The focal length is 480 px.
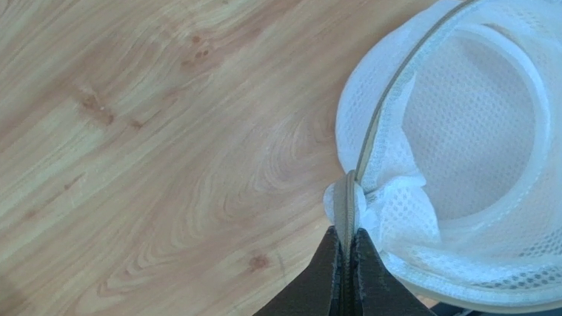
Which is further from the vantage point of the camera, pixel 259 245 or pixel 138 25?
pixel 259 245

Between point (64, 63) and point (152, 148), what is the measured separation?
85 mm

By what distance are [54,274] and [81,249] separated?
0.032 meters

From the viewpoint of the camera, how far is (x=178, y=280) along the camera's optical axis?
0.404m

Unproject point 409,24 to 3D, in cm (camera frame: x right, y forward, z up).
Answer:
(9.0, 33.2, 9.4)

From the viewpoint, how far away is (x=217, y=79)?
1.192 ft

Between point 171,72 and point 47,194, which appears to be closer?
point 171,72

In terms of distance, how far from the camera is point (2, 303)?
1.398 feet

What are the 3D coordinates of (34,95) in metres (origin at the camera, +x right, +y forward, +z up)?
(-0.178, 0.382, 0.046)

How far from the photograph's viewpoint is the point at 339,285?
3.71 inches

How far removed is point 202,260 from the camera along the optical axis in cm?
39.7

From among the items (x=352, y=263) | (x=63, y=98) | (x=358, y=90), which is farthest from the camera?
(x=63, y=98)

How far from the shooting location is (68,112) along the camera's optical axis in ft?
1.254

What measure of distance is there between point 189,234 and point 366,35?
0.673 feet

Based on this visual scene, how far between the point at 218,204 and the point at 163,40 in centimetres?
12.8

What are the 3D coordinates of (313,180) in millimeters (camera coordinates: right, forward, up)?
(26, 372, -18)

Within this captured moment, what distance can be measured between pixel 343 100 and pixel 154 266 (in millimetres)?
203

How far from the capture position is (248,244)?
39.0 cm

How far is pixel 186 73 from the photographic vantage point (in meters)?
0.365

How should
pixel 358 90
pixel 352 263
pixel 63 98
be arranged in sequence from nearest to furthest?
pixel 352 263 < pixel 358 90 < pixel 63 98

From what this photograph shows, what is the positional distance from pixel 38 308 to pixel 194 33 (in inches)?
10.34

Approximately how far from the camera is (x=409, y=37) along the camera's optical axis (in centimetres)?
33.2
